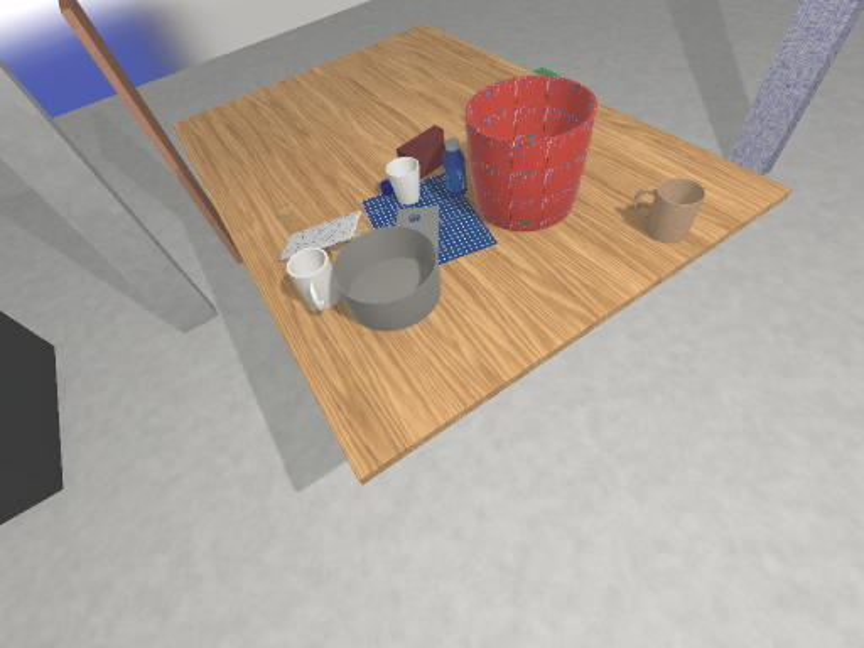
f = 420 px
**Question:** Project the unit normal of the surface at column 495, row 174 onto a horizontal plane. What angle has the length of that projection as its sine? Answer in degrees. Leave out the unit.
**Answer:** 88

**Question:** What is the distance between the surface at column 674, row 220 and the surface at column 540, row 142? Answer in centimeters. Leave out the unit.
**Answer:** 29

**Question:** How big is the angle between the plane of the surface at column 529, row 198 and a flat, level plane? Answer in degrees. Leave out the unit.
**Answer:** 86

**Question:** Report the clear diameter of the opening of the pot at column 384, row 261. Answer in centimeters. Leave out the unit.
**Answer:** 19

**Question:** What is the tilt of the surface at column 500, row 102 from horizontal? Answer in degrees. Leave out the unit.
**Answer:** 89

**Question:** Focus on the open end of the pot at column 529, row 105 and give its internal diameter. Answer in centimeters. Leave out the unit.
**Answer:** 23

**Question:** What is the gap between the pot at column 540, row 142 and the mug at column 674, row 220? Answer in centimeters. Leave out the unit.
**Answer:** 11

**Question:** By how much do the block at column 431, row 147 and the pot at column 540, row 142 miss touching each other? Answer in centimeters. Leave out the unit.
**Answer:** 13

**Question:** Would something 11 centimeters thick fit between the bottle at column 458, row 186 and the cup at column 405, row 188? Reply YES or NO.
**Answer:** NO

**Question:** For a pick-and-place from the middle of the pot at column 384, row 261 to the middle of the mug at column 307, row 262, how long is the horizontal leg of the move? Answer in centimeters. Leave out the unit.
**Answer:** 14

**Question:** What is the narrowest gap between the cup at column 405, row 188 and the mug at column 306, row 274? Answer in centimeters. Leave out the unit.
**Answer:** 25

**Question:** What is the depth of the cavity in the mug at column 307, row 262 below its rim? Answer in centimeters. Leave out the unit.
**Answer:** 9

